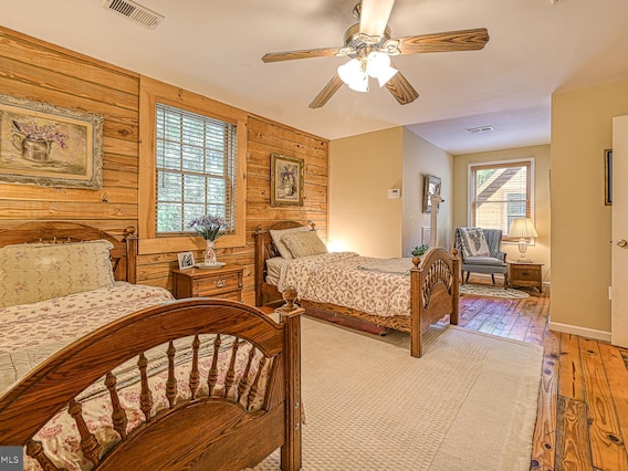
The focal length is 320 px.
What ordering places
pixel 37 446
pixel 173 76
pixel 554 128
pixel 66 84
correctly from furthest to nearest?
pixel 554 128
pixel 173 76
pixel 66 84
pixel 37 446

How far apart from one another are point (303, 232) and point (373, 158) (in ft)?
5.25

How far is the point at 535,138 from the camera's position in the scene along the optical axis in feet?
17.9

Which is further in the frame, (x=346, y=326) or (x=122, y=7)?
(x=346, y=326)

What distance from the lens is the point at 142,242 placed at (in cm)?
288

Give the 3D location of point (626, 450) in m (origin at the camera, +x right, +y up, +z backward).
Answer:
(1.57, -1.09, -1.68)

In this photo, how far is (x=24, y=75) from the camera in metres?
2.21

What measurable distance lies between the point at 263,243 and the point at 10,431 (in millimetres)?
3457

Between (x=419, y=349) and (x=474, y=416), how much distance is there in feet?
2.55

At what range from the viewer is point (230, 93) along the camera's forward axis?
10.9 ft

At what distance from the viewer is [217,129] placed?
142 inches

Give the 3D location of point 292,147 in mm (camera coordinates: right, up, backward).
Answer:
(-318, 1269, -4580)

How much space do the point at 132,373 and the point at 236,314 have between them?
14.7 inches

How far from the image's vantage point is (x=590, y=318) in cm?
327

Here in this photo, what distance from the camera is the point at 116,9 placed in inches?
77.5

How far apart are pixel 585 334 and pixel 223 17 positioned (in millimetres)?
4256

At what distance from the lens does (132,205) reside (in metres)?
2.83

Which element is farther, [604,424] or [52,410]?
[604,424]

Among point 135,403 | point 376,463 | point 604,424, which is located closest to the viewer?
point 135,403

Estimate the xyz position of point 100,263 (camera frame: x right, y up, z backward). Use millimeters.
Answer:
(-1533, -202, -2211)

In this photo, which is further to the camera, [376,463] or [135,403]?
[376,463]

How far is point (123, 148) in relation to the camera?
2.76m

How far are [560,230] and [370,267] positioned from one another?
2.00 m
